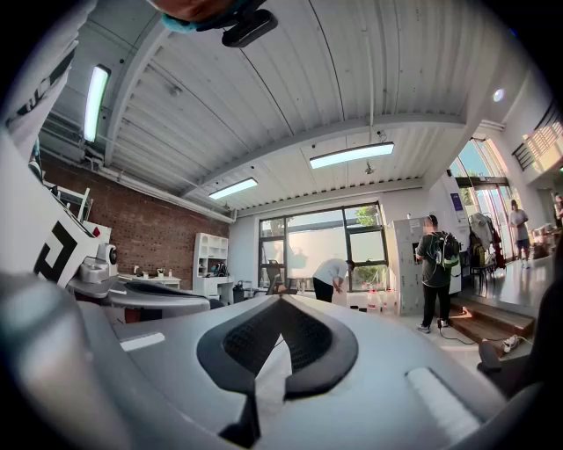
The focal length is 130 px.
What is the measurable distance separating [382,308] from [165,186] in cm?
565.7

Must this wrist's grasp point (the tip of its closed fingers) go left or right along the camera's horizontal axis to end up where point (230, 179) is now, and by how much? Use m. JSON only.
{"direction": "left", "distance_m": 1.094}

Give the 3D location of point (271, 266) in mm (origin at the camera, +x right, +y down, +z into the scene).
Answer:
(-249, 969, 3249)

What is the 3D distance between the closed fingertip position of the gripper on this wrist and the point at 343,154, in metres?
1.946

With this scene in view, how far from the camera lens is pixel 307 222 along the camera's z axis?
3710mm

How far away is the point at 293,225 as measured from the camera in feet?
12.720

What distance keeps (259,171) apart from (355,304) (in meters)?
3.361

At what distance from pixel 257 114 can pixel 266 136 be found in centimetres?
37.2

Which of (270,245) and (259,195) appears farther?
(270,245)

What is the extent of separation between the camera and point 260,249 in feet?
13.686

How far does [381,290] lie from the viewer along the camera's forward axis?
250.9 cm

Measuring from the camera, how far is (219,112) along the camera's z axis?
1.261 metres

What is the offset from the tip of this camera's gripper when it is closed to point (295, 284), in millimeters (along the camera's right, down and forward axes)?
(359, 1388, 3139)

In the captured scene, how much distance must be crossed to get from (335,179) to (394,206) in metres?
1.548

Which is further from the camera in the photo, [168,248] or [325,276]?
[168,248]

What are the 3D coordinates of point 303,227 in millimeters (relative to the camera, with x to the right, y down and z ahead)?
(616, -25, 3739)

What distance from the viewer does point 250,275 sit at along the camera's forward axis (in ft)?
12.124

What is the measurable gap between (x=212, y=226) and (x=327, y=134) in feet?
12.817

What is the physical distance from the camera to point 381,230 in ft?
9.069

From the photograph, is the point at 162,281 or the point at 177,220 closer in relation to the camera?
the point at 162,281

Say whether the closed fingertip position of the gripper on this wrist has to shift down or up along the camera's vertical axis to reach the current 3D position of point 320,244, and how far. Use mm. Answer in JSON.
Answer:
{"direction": "down", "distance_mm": 387}

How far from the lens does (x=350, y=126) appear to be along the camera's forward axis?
1.324 m

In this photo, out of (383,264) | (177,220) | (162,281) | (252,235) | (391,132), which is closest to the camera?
(391,132)

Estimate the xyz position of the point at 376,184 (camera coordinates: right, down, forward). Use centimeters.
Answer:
(223.3, -104.0, 266.8)

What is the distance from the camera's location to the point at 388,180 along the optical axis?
2559 millimetres

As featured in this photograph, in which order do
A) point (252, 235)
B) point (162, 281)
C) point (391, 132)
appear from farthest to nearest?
point (252, 235) → point (162, 281) → point (391, 132)

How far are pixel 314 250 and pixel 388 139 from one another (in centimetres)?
288.6
